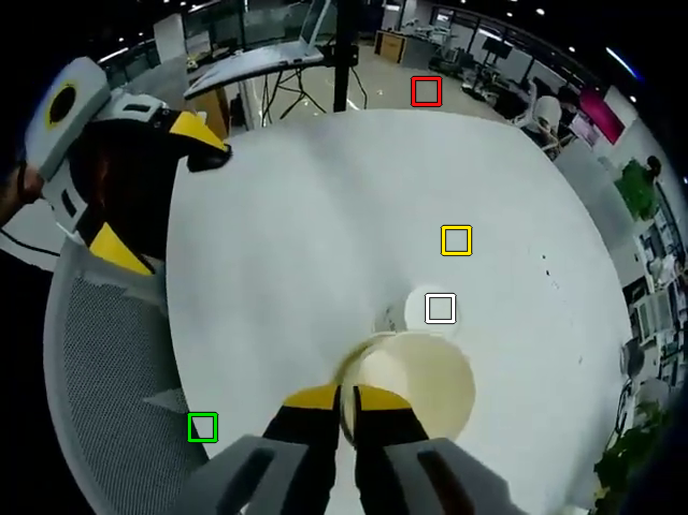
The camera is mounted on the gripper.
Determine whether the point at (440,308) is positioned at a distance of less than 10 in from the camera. Yes
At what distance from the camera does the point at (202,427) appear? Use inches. The point at (202,427) sits about 7.1 in away.
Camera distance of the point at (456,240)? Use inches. Approximately 12.0 in.
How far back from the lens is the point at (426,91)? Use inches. The camera is 81.5 in from the point at (426,91).
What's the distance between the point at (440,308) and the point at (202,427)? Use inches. Just about 11.3 in.
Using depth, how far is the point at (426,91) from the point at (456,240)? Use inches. About 121.6 in apart.
